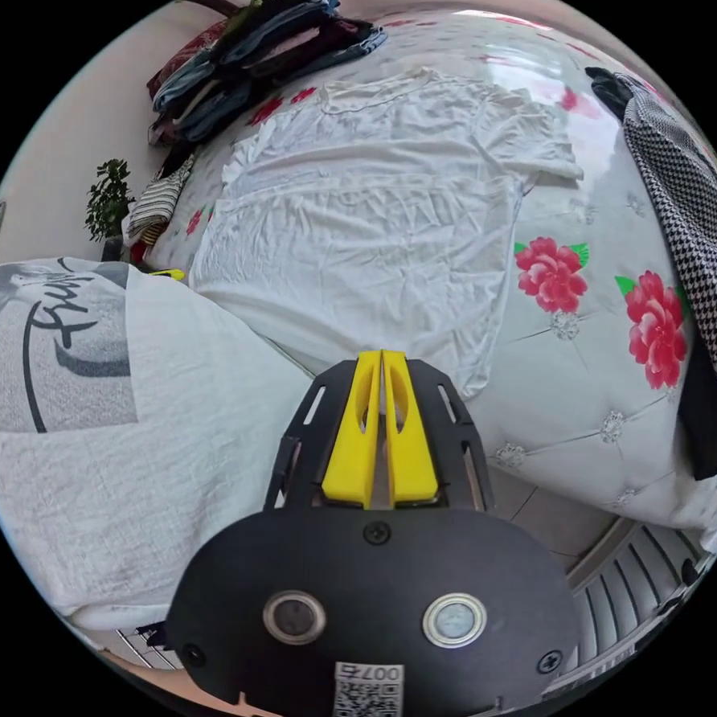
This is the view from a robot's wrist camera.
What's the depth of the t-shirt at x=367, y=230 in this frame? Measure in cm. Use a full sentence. The range from the camera to the t-shirt at x=367, y=230 is 20.6 cm.
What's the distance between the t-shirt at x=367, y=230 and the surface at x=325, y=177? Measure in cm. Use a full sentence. The t-shirt at x=367, y=230 and the surface at x=325, y=177 are 11.6 cm apart.
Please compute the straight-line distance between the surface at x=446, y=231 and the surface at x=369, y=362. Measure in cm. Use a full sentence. The distance from the surface at x=446, y=231 to the surface at x=369, y=362 is 15.4 cm.
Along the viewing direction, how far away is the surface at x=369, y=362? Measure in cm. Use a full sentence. The surface at x=369, y=362 lies at roughly 10.8 cm from the camera.
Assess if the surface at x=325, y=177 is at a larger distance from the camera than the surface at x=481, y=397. Yep.
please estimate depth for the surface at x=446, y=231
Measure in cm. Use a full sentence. The scene depth at the surface at x=446, y=231 is 17.6 cm.
